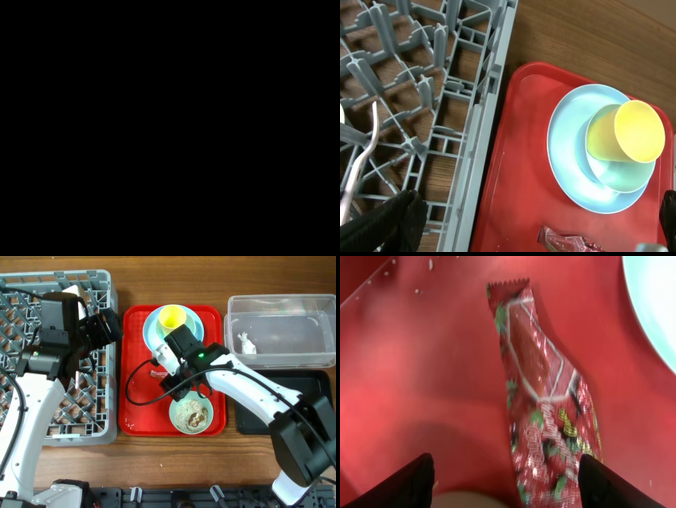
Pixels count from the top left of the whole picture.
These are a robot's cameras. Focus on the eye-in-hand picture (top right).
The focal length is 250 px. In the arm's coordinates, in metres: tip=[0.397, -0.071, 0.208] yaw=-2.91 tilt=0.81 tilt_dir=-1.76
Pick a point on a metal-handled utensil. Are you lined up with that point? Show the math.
Metal-handled utensil: at (356, 168)
Where the gripper would land if lowered vertically: (484, 191)
Offset right in the picture ≈ -0.106 m
Offset up in the picture ≈ 0.017 m
Picture right, in the arm's axes = (cos(yaw), sin(yaw)) = (cos(-2.91), sin(-2.91)) = (-0.973, -0.230)
Picture up, in the arm's axes = (-sin(yaw), cos(yaw)) = (0.230, -0.973)
Move = offset right × picture right + offset up × picture up = -0.106 × (-0.973, -0.230) + 0.017 × (0.230, -0.973) = (0.107, 0.008) m
Goal = tip + move = (0.397, -0.071) + (0.107, 0.008) = (0.504, -0.063) m
Distance to move = √(0.107² + 0.008²) = 0.107 m
Lined up (within 0.02 m)? 0.107 ≥ 0.02, so no
